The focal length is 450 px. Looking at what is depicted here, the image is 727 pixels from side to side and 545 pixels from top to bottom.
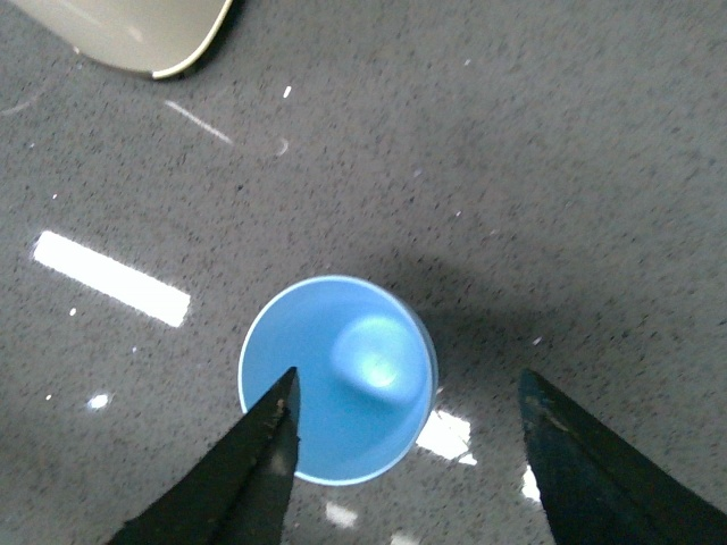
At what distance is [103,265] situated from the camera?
0.321 m

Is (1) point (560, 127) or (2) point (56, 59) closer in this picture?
(1) point (560, 127)

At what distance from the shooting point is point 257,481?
0.229ft

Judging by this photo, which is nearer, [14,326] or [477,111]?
[477,111]

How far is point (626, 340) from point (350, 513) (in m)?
0.179

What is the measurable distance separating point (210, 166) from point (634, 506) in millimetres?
306

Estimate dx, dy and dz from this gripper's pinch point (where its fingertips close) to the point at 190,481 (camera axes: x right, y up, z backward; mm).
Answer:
(-33, -7, 35)

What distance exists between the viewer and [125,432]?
0.300m

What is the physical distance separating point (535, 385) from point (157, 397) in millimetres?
274

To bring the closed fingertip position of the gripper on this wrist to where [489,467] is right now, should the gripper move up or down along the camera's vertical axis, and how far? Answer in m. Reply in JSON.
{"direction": "down", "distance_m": 0.080}

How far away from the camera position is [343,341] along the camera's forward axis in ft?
0.837

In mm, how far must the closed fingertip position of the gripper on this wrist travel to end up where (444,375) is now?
162

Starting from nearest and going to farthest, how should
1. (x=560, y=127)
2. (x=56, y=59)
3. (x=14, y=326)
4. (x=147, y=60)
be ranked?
1. (x=560, y=127)
2. (x=147, y=60)
3. (x=14, y=326)
4. (x=56, y=59)

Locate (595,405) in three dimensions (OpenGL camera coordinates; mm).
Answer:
(120, -67, -234)

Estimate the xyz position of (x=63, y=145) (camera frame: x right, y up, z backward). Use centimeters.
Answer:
(-23.1, 10.2, -34.4)

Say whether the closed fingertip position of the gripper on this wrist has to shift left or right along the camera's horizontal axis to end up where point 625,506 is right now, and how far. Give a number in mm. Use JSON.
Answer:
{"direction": "right", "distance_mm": 30}

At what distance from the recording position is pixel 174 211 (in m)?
0.312

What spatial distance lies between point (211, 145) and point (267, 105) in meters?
0.048

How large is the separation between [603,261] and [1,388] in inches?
16.35

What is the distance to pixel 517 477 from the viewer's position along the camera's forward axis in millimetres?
239

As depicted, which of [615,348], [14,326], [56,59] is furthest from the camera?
[56,59]

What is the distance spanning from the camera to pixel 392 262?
0.271 meters

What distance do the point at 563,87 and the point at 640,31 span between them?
5.0 centimetres

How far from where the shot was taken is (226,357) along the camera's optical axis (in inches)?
11.37

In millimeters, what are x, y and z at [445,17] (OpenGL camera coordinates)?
(51, 164, -282)

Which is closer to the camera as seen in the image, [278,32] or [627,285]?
[627,285]

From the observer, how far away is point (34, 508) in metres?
0.310
